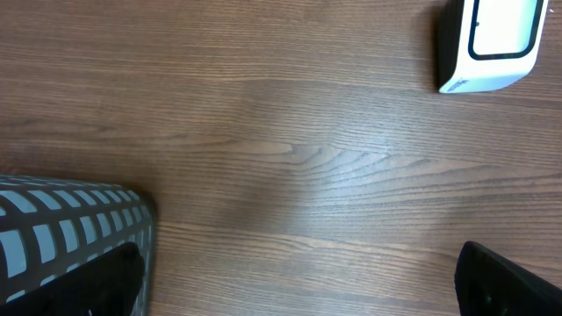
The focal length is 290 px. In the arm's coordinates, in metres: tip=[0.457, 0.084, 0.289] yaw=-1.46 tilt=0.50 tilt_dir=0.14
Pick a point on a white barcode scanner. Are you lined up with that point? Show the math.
White barcode scanner: at (490, 29)
Spot straight below the gripper: (284, 193)
Gap right in the image ≈ 0.224 m
Gap up in the image ≈ 0.187 m
Image right, in the arm's axes = (cos(yaw), sin(yaw)) = (cos(-1.46), sin(-1.46)) = (0.111, -0.994)
Image up, in the arm's axes = (-sin(yaw), cos(yaw)) = (0.994, 0.111)
Move = gap right * image right + gap up * image up = 0.224 * (0.111, -0.994) + 0.187 * (0.994, 0.111) = (0.211, -0.202) m
New position = tip + move = (0.457, 0.084) + (0.211, -0.202) = (0.668, -0.118) m
Length of the move = sqrt(0.211^2 + (-0.202)^2) = 0.292 m
Lined up (within 0.02 m)? 0.292 >= 0.02, so no
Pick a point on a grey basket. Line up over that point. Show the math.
Grey basket: at (68, 219)
Spot straight below the gripper: (284, 193)
Gap right in the image ≈ -0.157 m
Gap up in the image ≈ -0.008 m
Image right, in the arm's axes = (cos(yaw), sin(yaw)) = (cos(-1.46), sin(-1.46)) = (0.111, -0.994)
Image up, in the arm's axes = (-sin(yaw), cos(yaw)) = (0.994, 0.111)
Move = gap right * image right + gap up * image up = -0.157 * (0.111, -0.994) + (-0.008) * (0.994, 0.111) = (-0.025, 0.155) m
New position = tip + move = (0.457, 0.084) + (-0.025, 0.155) = (0.432, 0.239) m
Length of the move = sqrt((-0.025)^2 + 0.155^2) = 0.157 m
Lined up before moving (within 0.02 m)? 0.157 >= 0.02, so no
